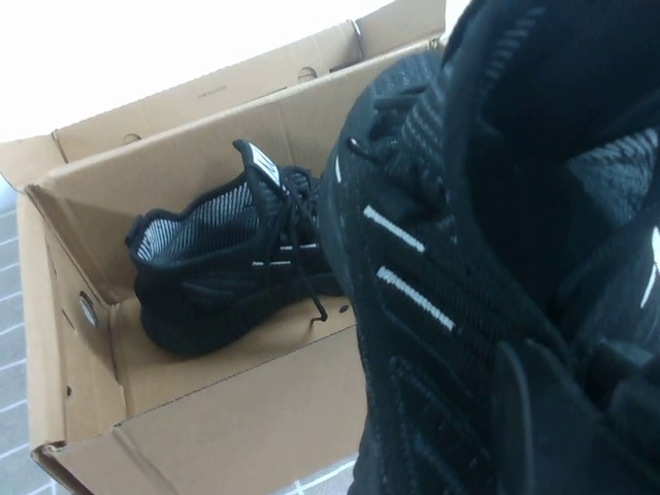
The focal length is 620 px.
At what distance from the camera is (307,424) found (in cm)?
34.3

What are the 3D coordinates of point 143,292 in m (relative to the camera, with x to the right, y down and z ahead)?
(-0.125, 0.021, 0.431)

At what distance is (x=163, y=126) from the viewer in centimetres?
63.2

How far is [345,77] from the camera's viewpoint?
0.460 m

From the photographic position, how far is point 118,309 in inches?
19.97

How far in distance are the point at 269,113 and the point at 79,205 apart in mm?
150

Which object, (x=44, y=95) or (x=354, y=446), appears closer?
(x=354, y=446)

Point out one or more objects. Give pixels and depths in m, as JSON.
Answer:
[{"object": "shoe", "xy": [433, 289], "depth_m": 0.131}]

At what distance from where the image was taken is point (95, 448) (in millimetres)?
289

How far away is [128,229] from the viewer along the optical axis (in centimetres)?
47.1

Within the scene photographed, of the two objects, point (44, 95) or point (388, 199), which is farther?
point (44, 95)

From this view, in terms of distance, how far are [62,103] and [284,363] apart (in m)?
0.429

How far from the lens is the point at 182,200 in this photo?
0.471 meters

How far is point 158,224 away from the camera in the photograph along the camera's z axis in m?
0.422

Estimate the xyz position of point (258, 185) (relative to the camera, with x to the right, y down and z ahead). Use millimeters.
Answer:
(-44, -50, 405)

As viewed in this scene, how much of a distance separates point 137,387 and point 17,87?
314 millimetres

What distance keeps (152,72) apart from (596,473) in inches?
24.30

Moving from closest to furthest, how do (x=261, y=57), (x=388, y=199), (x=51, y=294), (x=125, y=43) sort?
(x=388, y=199) < (x=51, y=294) < (x=125, y=43) < (x=261, y=57)
